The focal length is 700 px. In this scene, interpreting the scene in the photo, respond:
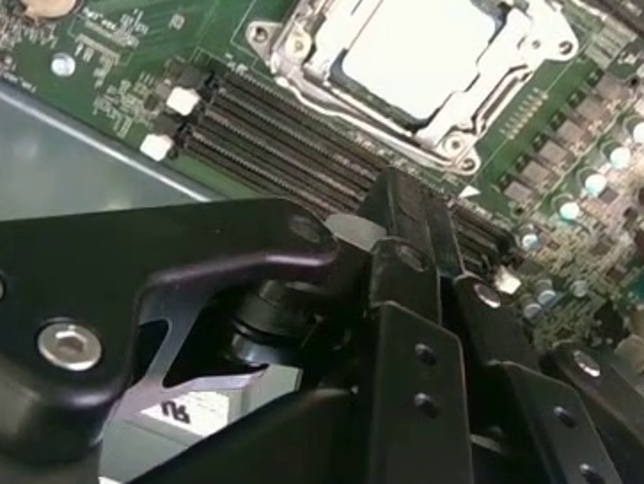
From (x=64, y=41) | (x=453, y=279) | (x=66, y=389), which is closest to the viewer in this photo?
(x=66, y=389)

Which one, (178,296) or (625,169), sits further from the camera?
(625,169)

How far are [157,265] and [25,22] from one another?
193mm

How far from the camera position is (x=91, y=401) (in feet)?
0.23

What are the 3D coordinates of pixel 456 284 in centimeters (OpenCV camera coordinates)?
(2.4, 0.8, 12.5)

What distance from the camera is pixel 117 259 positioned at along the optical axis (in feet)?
0.28

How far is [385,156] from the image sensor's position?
276 mm

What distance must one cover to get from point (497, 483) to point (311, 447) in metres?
0.03

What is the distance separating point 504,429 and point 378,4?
0.18 metres

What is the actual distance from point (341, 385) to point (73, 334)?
37 mm

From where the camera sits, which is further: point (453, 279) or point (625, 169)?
point (625, 169)

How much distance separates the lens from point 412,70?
0.25m

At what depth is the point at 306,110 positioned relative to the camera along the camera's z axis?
264mm

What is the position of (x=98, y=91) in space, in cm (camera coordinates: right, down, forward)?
(-8.1, -5.5, 25.9)

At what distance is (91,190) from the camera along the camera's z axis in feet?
0.80

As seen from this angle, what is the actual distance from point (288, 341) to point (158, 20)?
0.17m

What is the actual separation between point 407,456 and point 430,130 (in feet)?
0.67

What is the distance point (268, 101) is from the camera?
0.26 meters

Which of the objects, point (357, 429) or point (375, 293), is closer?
point (357, 429)

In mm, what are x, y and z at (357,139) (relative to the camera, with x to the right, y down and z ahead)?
(14, -40, 271)

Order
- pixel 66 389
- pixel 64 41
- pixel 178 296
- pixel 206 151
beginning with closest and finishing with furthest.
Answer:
pixel 66 389, pixel 178 296, pixel 64 41, pixel 206 151

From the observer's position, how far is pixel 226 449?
0.07 meters

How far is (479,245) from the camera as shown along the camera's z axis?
296 mm
